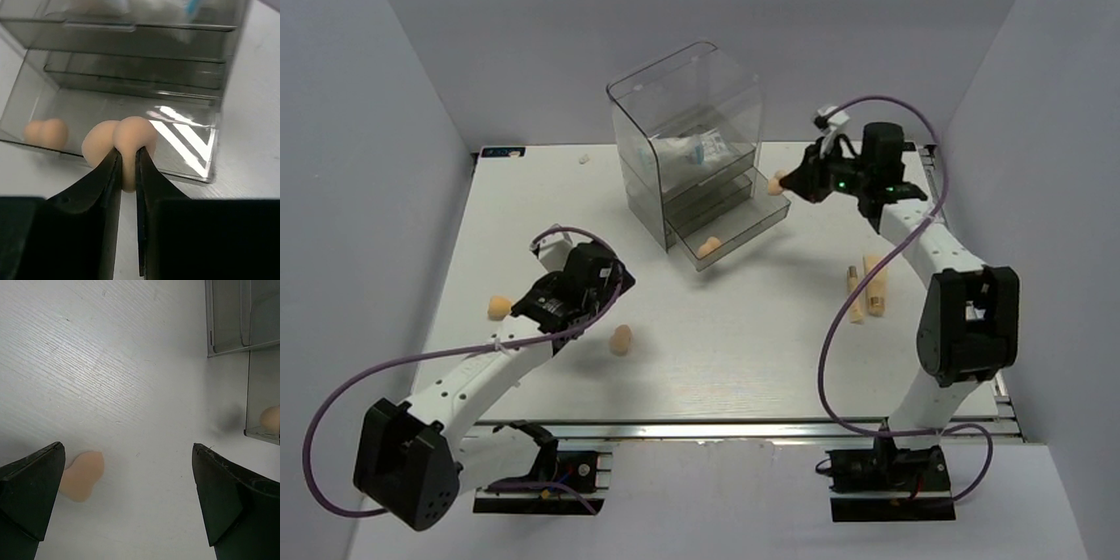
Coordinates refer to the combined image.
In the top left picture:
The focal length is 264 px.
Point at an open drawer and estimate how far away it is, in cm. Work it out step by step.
Location: (191, 159)
Edges: (7, 103), (216, 123)
Span in pixels = √((216 − 7)² + (123 − 103)²) = 210 px
Real span ≈ 26.3 cm
Depth = focal length × real span ÷ span in pixels = 264 × 26.3 ÷ 210 = 33.1 cm
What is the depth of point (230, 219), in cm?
3.2
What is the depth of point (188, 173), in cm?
33.6
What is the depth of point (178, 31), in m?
0.232
